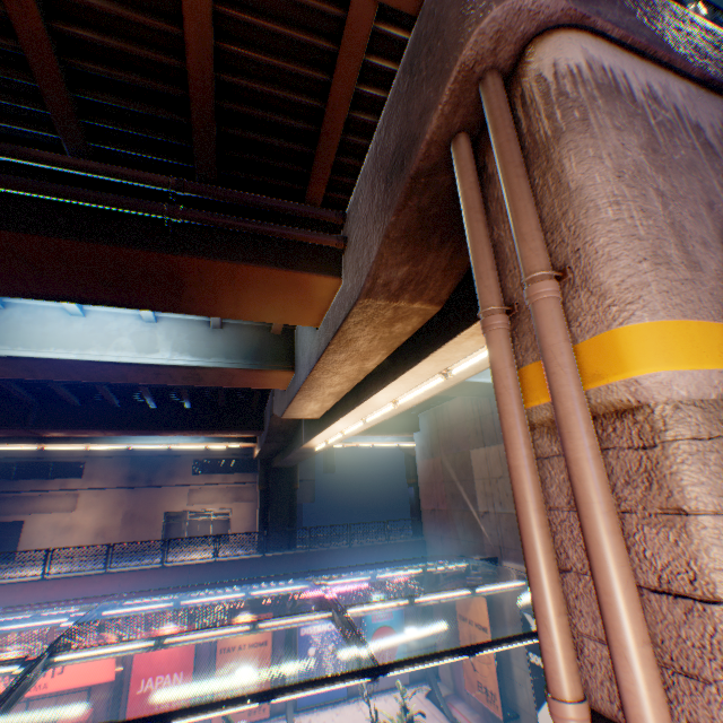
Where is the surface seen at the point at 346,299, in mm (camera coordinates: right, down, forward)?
(-262, -1059, 6219)

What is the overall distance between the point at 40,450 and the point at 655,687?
4652 cm

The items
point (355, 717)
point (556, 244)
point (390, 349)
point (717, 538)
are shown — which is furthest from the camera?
point (355, 717)

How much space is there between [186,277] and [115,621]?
1486 cm

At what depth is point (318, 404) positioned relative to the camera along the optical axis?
12.1 metres

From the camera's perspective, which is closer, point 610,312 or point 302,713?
point 610,312

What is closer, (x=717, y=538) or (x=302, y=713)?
(x=717, y=538)

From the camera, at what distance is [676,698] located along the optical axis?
6.40 feet

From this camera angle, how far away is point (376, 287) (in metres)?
5.43

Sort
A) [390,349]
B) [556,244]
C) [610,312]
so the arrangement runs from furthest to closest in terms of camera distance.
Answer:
1. [390,349]
2. [556,244]
3. [610,312]

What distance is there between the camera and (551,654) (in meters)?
2.29

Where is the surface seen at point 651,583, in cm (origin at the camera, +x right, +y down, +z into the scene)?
(168, 129, 210)

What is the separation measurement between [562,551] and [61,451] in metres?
45.2

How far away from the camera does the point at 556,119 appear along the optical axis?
9.46 ft

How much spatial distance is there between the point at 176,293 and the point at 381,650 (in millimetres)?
22150

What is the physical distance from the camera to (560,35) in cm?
313

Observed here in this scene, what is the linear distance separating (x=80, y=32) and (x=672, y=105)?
6.46 m

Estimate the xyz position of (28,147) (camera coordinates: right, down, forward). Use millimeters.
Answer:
(-5033, -3239, 5469)

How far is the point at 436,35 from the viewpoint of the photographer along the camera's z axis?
367 cm

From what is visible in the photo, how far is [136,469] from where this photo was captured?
36.6 metres

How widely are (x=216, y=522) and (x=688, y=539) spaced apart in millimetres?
44289

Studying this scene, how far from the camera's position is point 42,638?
52.3 feet

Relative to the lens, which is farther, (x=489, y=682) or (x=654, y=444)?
(x=489, y=682)
